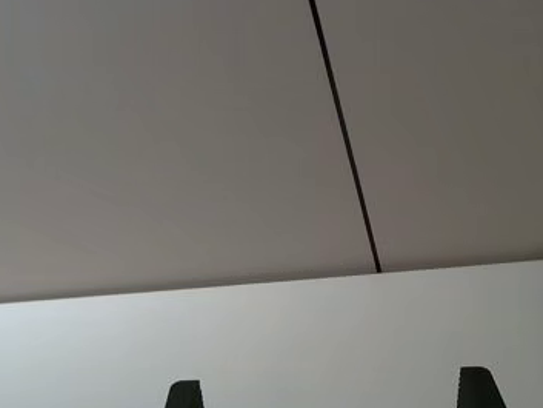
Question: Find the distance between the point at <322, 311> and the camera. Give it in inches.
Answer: It's roughly 20.9 in from the lens.

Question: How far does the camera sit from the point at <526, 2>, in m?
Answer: It's about 0.406 m away.

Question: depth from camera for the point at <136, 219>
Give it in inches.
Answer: The point at <136, 219> sits about 23.7 in away.

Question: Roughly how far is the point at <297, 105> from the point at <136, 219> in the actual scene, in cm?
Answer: It comes to 21.1 cm.

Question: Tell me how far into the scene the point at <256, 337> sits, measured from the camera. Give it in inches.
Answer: 20.7 in from the camera.

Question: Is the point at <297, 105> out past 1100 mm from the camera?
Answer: Nope

